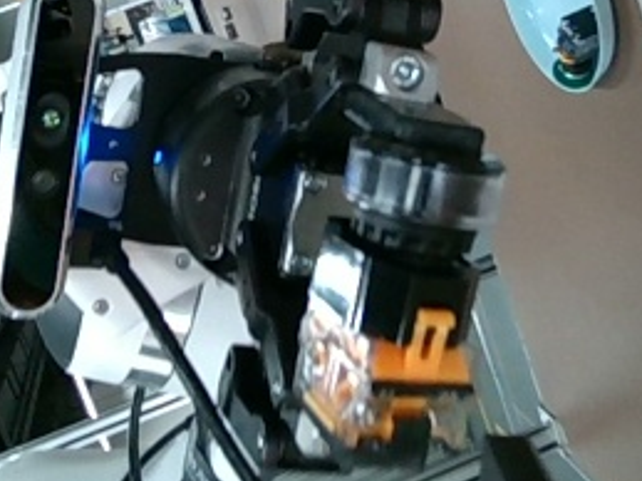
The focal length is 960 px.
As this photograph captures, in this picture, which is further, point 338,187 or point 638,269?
point 638,269

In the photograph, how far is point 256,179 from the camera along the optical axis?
29.4 centimetres

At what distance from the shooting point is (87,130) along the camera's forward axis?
0.33 meters

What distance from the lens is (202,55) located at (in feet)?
1.11

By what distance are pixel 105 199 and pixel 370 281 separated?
0.16 m

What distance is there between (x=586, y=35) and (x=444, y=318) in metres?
0.71

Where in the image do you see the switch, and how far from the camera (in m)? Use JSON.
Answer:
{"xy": [387, 350], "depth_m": 0.208}

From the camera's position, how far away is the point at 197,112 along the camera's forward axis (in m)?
0.32

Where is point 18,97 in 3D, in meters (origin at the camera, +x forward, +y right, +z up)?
(0.319, -0.103, 0.048)

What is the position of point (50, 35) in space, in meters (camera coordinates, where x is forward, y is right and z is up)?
(0.318, -0.092, 0.070)

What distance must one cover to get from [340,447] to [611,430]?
115.1 cm

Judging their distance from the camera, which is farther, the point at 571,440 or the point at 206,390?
the point at 571,440

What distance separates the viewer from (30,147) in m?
0.32

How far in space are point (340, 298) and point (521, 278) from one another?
1229 mm

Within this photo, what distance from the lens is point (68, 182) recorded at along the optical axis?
330 mm

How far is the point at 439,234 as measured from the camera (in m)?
0.21

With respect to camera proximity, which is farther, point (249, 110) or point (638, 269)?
point (638, 269)

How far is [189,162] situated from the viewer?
1.040 feet
